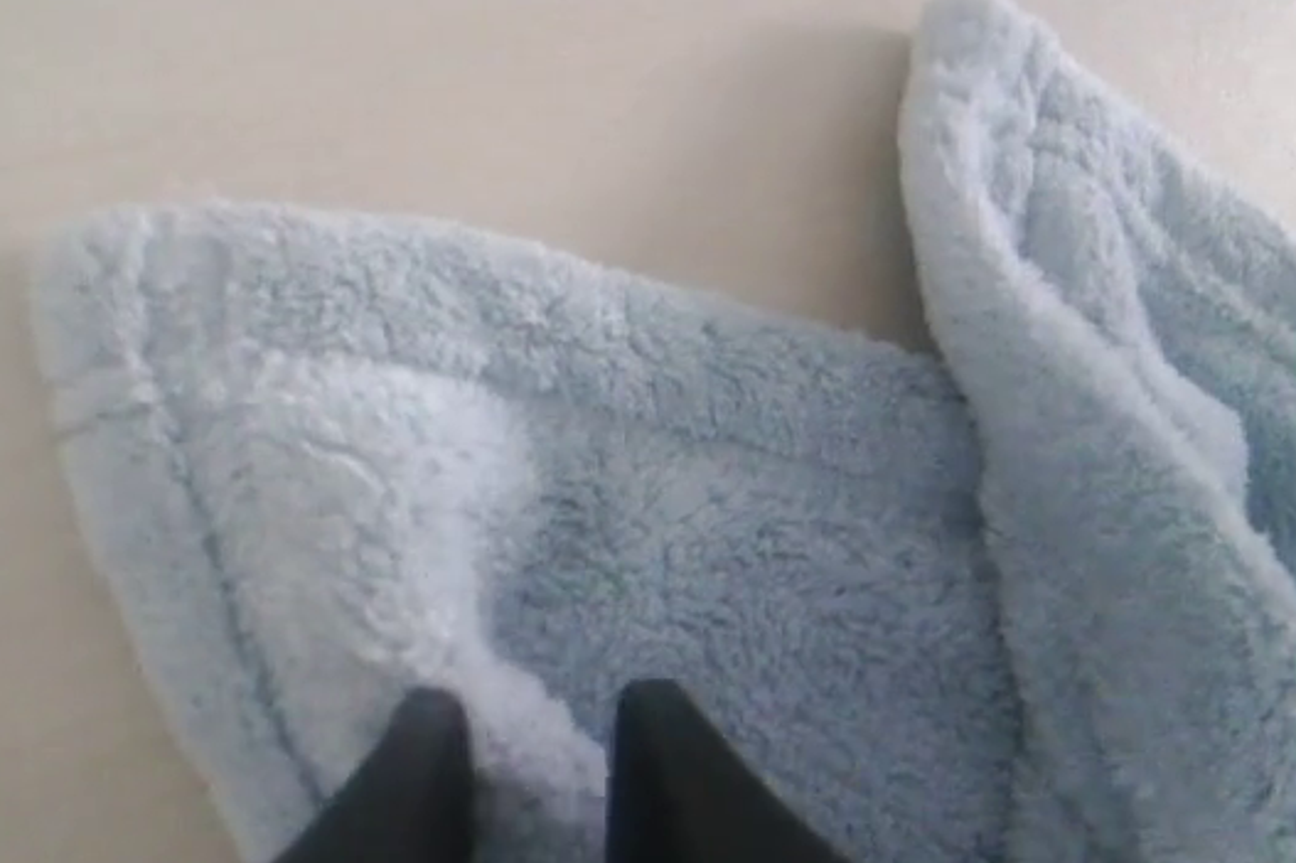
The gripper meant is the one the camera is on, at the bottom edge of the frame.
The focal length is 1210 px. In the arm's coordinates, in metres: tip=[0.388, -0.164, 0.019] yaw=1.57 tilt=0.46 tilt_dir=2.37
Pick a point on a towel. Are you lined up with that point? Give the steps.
Towel: at (992, 596)
Spot straight below the gripper: (525, 801)
Gap right in the picture ≈ 0.070 m
Gap up in the picture ≈ 0.019 m
Picture right, in the arm's axes = (cos(yaw), sin(yaw)) = (cos(1.57), sin(1.57)) = (0.001, 1.000)
Picture up, in the arm's axes = (-sin(yaw), cos(yaw)) = (-1.000, 0.001)
Move = gap right * picture right + gap up * picture up = 0.070 * (0.001, 1.000) + 0.019 * (-1.000, 0.001) = (-0.019, 0.070) m
New position = tip + move = (0.388, -0.164) + (-0.019, 0.070) = (0.369, -0.094) m
Length of the move = sqrt((-0.019)^2 + 0.070^2) = 0.073 m
Lined up (within 0.02 m)? 0.073 >= 0.02, so no
